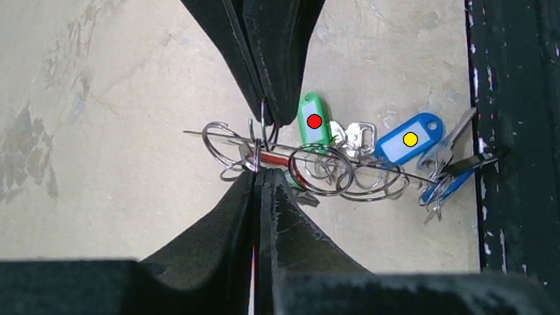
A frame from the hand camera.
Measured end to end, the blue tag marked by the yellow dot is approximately 1.8 inches.
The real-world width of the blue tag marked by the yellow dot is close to 0.9 inches.
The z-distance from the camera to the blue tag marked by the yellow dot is 11.9 inches.
